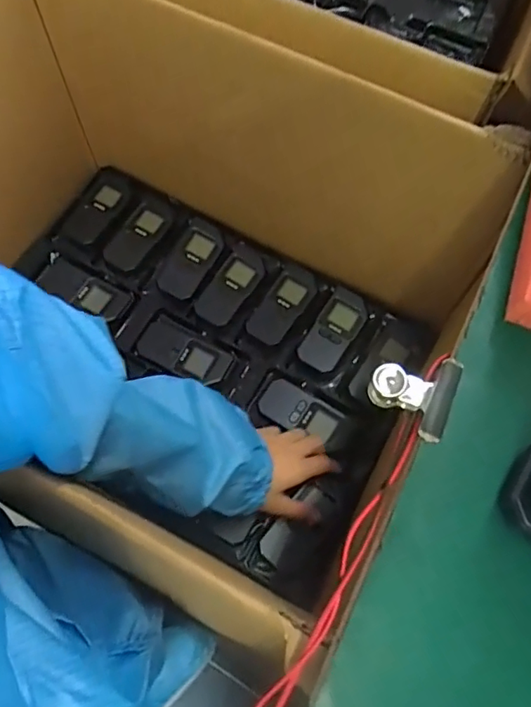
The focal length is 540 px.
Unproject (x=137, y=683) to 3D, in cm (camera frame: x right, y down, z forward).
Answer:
(-7.9, 20.3, 33.4)

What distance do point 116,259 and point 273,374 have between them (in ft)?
0.824

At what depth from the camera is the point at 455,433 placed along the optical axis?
30.1 cm

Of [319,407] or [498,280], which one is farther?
[319,407]

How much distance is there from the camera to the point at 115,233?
0.709 meters

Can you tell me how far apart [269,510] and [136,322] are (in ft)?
0.960

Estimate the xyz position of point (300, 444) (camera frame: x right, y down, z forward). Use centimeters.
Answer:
(3.7, 9.7, 57.9)

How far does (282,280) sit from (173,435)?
1.109 ft

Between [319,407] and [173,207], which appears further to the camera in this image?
[173,207]

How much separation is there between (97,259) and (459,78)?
45.7cm

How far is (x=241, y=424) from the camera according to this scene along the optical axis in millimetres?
516

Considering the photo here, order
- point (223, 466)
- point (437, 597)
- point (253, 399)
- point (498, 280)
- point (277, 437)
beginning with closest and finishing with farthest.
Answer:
1. point (437, 597)
2. point (498, 280)
3. point (223, 466)
4. point (277, 437)
5. point (253, 399)

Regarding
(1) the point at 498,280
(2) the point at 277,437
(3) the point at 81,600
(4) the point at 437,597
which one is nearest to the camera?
(4) the point at 437,597

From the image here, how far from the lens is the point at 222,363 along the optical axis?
0.662 m

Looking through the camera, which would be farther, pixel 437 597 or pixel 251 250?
pixel 251 250

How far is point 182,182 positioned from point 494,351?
0.507 metres

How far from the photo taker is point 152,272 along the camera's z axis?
705 millimetres

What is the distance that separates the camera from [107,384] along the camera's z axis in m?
0.351

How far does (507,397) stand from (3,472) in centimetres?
29.7

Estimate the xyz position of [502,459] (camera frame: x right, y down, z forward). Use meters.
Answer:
(0.131, 0.059, 0.301)

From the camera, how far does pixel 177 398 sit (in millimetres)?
478

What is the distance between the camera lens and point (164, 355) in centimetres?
66.6

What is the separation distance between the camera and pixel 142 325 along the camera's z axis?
0.681m
